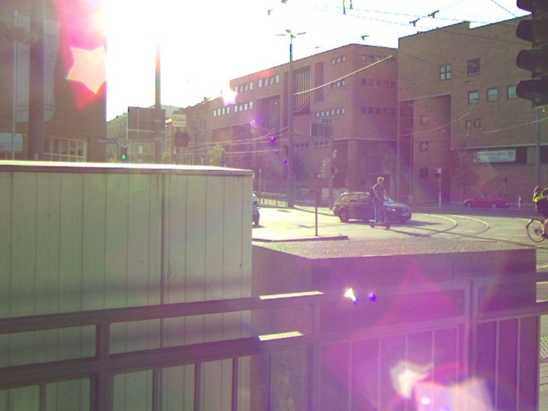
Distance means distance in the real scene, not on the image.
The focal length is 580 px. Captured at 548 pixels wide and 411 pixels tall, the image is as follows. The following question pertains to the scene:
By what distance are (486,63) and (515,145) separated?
1042cm

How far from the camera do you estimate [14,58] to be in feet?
71.6

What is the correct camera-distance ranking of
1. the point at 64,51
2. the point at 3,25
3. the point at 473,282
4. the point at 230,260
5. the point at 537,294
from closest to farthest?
the point at 537,294
the point at 473,282
the point at 230,260
the point at 3,25
the point at 64,51

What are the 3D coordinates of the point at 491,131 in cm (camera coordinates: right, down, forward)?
(2505, -820, 6510)

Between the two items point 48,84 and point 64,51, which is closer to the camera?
point 48,84

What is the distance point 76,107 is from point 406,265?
67.5 feet

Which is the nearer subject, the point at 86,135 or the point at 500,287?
the point at 500,287

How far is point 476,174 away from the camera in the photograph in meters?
61.7

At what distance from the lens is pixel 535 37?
17.0ft

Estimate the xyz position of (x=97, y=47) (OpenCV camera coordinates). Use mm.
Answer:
(-8364, -7247, 27576)

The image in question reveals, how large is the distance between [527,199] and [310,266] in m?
9.67

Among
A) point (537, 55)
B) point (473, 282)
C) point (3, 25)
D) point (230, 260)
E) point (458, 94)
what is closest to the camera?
point (537, 55)

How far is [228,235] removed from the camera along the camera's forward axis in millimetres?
18108

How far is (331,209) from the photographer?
30146 millimetres

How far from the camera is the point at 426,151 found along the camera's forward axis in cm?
7270

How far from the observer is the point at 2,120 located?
26.0 meters

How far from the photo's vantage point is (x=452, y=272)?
10.3 metres

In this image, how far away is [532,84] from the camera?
16.4 ft

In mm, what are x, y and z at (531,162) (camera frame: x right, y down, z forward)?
(27940, -4442, 61474)

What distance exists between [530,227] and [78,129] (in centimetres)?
2001

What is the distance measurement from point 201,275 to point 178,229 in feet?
39.3

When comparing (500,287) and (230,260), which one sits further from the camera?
(230,260)

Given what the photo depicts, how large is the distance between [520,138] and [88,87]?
164 feet
